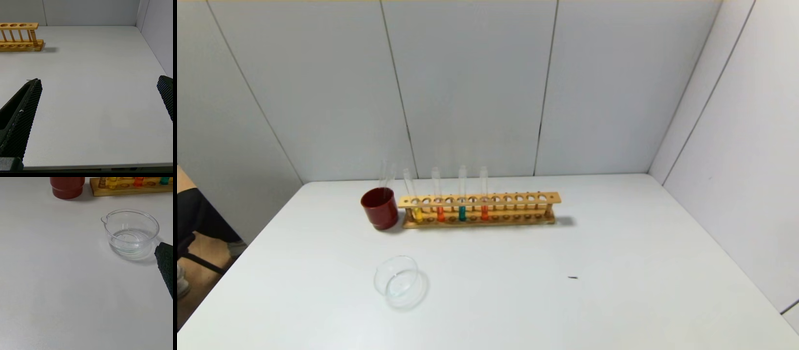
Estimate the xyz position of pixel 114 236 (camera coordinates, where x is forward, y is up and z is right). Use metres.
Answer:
(0.387, 0.044, 0.043)

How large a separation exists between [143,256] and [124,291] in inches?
3.19

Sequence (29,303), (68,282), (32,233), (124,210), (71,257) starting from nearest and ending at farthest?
1. (29,303)
2. (68,282)
3. (71,257)
4. (32,233)
5. (124,210)

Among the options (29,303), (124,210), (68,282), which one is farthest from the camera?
(124,210)

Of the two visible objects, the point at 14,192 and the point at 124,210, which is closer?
the point at 124,210

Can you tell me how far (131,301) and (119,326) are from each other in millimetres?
44

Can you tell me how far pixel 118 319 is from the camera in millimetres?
315

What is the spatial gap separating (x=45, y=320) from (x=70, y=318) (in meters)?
0.03

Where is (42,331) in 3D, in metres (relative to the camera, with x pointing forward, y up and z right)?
(0.294, -0.088, -0.057)

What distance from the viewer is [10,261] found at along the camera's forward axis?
37.4 centimetres

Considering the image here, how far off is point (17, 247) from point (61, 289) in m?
0.12

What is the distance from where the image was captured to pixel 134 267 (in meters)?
0.38

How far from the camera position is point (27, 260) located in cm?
37.8

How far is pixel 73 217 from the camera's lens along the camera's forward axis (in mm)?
467

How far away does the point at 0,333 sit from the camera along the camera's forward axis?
28.8cm

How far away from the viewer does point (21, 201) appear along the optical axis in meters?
0.50

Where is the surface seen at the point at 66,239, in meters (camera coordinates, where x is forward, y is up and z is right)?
(0.419, 0.043, -0.038)

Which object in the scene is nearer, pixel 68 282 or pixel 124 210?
pixel 68 282

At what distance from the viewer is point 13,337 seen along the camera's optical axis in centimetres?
28.5

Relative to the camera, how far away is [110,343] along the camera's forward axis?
29.2cm

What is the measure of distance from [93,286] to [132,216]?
0.19 m

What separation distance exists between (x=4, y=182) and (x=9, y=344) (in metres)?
0.43

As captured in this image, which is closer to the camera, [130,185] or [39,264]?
[39,264]
